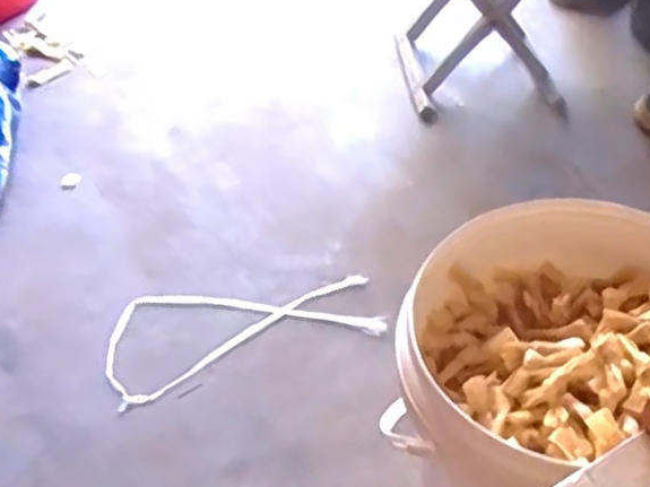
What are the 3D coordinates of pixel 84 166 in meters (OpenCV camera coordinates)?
(-0.378, -0.122, 1.460)

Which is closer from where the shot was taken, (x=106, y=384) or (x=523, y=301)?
(x=523, y=301)

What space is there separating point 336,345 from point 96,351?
0.978 feet

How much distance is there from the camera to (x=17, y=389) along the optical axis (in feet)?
3.58

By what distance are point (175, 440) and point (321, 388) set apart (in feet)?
0.58

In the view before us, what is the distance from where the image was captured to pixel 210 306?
1173 millimetres

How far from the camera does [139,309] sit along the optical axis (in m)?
1.17

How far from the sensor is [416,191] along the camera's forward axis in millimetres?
1311

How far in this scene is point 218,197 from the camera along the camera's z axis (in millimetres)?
1329

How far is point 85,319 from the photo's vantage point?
3.836ft

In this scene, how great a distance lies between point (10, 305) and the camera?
118.2 centimetres

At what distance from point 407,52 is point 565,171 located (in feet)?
1.53

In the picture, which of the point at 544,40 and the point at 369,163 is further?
the point at 544,40

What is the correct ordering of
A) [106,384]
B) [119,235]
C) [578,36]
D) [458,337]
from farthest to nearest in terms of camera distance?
[578,36]
[119,235]
[106,384]
[458,337]

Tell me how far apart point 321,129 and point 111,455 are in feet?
2.19

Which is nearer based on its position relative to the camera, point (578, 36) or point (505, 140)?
point (505, 140)

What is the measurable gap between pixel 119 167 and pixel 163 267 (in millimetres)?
238

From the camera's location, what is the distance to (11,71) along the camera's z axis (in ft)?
4.85

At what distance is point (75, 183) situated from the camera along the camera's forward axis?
1388 millimetres

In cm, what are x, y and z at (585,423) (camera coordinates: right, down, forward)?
(20.0, 13.9, 61.3)

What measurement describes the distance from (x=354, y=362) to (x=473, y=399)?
1.300ft

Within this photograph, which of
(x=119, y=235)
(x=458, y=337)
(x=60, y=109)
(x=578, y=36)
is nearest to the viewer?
(x=458, y=337)

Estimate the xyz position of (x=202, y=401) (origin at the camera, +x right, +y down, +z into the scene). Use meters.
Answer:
(-0.144, 0.195, 1.058)
